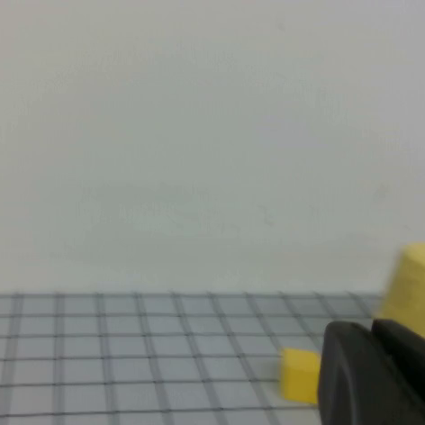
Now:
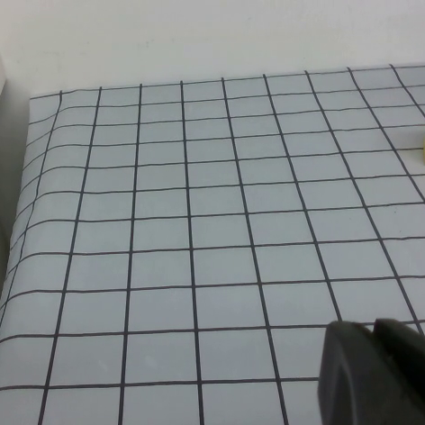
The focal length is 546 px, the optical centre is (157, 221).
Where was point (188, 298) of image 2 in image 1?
out of view
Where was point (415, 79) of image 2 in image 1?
[270, 310]
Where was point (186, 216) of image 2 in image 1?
out of view
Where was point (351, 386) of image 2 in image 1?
on the gripper
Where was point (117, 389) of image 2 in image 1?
out of view
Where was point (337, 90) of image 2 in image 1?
[203, 315]
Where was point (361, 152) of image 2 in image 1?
[224, 381]
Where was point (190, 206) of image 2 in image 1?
out of view
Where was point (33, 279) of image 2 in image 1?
out of view
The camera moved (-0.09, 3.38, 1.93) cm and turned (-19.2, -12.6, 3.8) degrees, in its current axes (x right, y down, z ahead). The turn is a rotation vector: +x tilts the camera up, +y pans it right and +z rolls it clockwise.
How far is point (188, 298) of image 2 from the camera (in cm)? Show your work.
Match in image 1: out of view, so can't triangulate
Depth ≈ 42.7 cm
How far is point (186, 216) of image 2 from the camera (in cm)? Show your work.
Match in image 1: out of view, so can't triangulate
Depth ≈ 50.3 cm
